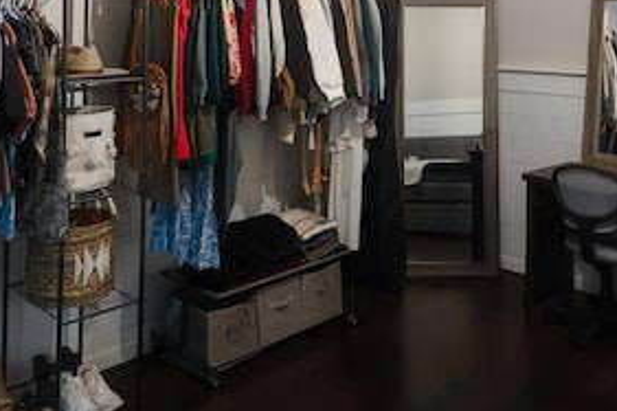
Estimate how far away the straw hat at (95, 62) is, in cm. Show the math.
Edges: (65, 70), (129, 70)
Real size ≈ 23.0 cm
Size in the image = 129 − 65 = 64 px
Focal length ≈ 690 px
Distance = focal length × real size ÷ size in the image = 690 × 23.0 ÷ 64 = 248.0 cm
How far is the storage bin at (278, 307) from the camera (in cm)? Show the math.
Edges: (278, 281), (278, 342)
Real size ≈ 28.0 cm
Size in the image = 342 − 281 = 61 px
Distance = focal length × real size ÷ size in the image = 690 × 28.0 ÷ 61 = 316.7 cm
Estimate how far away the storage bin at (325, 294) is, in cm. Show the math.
Edges: (320, 268), (323, 324)
Real size ≈ 27.5 cm
Size in the image = √((323 − 320)² + (324 − 268)²) = 56 px
Distance = focal length × real size ÷ size in the image = 690 × 27.5 ÷ 56 = 338.8 cm
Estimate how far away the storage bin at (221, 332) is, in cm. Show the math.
Edges: (183, 336), (258, 336)
Real size ≈ 32.4 cm
Size in the image = 258 − 183 = 75 px
Distance = focal length × real size ÷ size in the image = 690 × 32.4 ÷ 75 = 298.1 cm
